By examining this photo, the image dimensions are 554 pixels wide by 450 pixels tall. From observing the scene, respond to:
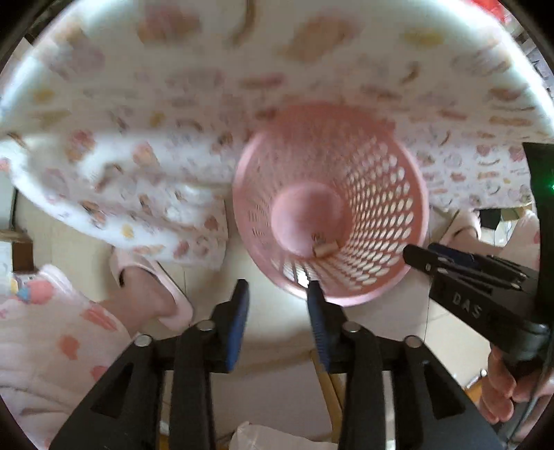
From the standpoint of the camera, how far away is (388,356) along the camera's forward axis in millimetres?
62

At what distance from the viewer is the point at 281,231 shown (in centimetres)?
42.4

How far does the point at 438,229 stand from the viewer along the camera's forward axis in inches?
17.25

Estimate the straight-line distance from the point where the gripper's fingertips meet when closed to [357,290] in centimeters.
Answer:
13.9

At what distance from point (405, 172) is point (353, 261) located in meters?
0.160

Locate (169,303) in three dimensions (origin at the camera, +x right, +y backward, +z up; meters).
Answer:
(-0.214, -0.372, -0.146)

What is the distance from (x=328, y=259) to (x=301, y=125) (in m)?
0.252

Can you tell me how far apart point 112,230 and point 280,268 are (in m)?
0.188

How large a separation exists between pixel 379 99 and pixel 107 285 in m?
0.641

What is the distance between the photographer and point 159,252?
0.773 feet

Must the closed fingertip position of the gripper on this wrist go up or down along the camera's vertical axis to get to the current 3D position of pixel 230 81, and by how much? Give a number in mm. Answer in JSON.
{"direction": "up", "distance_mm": 130}

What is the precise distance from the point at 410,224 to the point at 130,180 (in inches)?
14.24

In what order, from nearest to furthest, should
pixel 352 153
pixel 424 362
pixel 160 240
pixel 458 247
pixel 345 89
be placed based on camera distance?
pixel 424 362 → pixel 345 89 → pixel 160 240 → pixel 352 153 → pixel 458 247

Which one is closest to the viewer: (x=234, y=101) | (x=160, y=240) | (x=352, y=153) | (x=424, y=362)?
(x=424, y=362)

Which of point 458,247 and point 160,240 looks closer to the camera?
point 160,240

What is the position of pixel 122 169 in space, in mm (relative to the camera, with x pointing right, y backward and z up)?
(-158, -170, 64)

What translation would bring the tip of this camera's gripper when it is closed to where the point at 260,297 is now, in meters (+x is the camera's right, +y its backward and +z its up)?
(-0.031, -0.292, -0.102)

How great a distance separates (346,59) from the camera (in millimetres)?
75

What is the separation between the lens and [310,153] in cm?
33.4

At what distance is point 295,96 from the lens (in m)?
0.167

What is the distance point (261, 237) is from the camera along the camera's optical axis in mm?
276

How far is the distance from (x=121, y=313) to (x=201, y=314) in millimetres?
194

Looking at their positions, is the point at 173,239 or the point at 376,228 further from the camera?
the point at 376,228

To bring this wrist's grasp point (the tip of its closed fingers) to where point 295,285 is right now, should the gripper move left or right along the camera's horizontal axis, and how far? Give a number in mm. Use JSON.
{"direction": "right", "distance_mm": 21}

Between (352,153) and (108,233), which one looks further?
(352,153)

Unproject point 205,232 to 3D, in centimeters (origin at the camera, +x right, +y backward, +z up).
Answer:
(-12.4, -36.3, -0.2)

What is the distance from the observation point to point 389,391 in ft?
1.303
